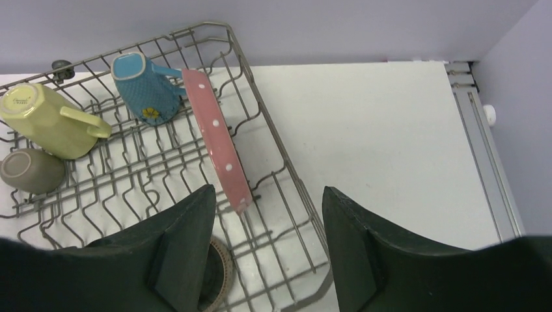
To move the light-blue mug at [148, 92] closer to the middle of the picture, which way would it have to go, left or right?
Right
With x growing to the right, is centre_x minus the light-blue mug at [148, 92]'s x greater than zero?
Yes
